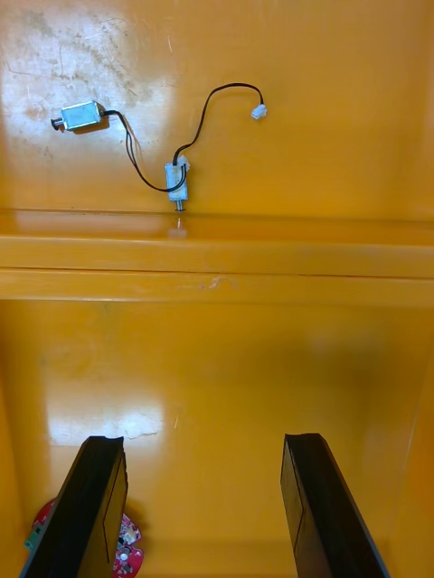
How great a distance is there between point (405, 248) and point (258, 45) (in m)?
0.135

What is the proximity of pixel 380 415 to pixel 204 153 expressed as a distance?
0.728ft

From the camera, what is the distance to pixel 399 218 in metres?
0.220

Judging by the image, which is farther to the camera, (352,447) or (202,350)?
(352,447)

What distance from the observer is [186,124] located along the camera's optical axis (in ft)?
0.671

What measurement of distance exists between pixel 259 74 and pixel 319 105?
3.9 cm

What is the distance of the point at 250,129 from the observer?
20.6 cm

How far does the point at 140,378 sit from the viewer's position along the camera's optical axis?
0.249 metres

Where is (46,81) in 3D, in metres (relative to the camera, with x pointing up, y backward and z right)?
(0.112, -0.198, -0.091)

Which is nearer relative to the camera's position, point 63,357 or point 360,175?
point 360,175

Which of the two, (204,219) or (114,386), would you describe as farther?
(114,386)

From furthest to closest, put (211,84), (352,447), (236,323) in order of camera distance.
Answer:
1. (352,447)
2. (236,323)
3. (211,84)

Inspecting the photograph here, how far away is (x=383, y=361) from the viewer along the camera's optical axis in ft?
0.808

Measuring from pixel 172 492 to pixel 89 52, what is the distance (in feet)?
1.004

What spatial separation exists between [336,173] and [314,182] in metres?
0.014

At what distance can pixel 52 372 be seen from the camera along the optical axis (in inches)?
9.75

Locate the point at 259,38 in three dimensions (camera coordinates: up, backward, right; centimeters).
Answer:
(13.3, -19.2, 2.8)

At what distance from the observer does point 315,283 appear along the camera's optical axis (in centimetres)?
16.4

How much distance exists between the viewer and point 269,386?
251 millimetres

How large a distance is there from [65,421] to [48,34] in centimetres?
24.7

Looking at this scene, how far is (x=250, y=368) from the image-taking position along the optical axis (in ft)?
0.810

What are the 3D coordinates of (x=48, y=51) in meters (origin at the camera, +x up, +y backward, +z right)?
(0.126, -0.193, -0.088)

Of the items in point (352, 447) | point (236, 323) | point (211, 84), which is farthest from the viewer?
point (352, 447)
